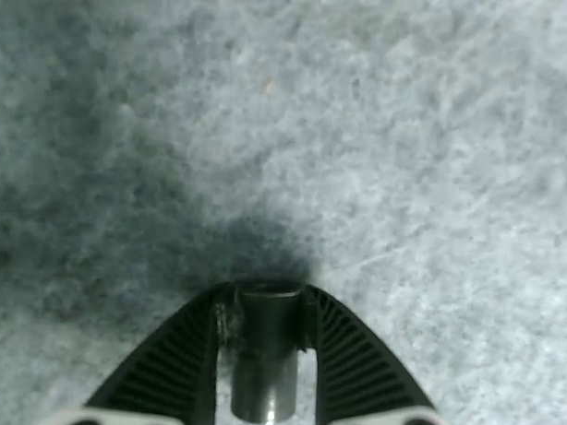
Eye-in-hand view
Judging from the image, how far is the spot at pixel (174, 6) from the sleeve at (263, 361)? ~3.5 inches
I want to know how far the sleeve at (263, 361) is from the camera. ~4.0 inches
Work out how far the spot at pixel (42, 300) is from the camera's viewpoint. ~4.5 inches
